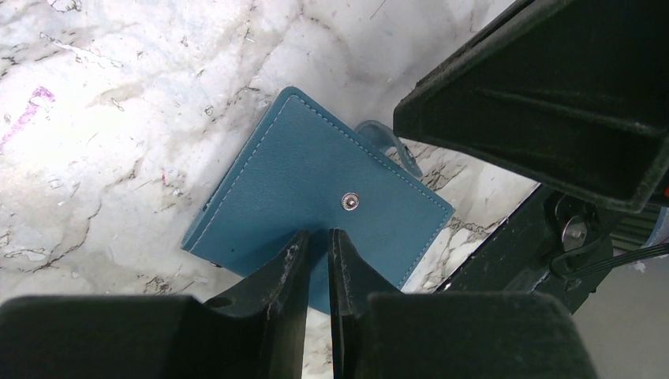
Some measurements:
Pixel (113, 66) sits 4.9 inches from the camera.
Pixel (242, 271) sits 5.6 inches from the camera.
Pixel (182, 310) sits 1.3 inches from the camera.
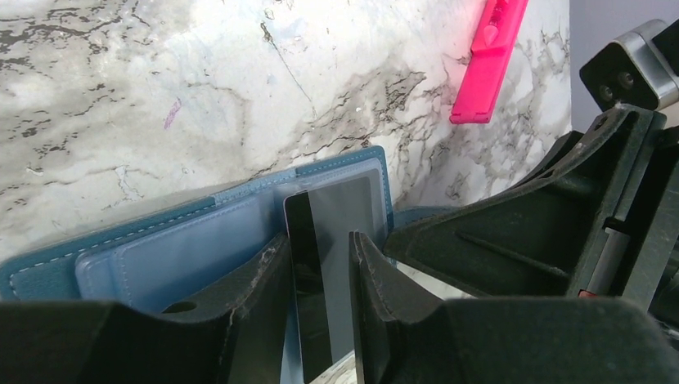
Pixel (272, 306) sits 3.9 inches from the camera.
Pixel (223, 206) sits 5.2 inches from the camera.
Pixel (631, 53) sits 6.8 inches from the camera.
